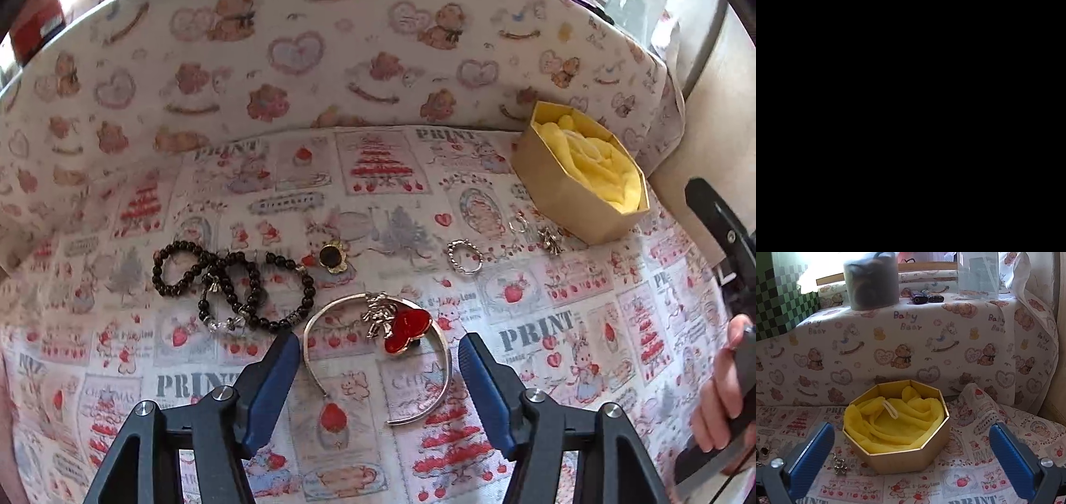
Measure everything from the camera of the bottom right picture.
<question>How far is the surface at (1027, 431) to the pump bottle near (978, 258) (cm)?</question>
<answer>Roughly 27.9 centimeters in a straight line.</answer>
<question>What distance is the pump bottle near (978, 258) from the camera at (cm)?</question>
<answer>It's roughly 23.0 centimeters from the lens.</answer>
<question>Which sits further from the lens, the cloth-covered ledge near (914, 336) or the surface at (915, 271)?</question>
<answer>It's the surface at (915, 271).</answer>
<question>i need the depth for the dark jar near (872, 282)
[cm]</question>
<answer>It's 22.1 centimeters away.</answer>
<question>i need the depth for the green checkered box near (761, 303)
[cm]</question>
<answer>It's roughly 17.0 centimeters from the lens.</answer>
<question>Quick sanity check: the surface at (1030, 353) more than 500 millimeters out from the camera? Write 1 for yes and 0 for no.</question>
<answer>0</answer>
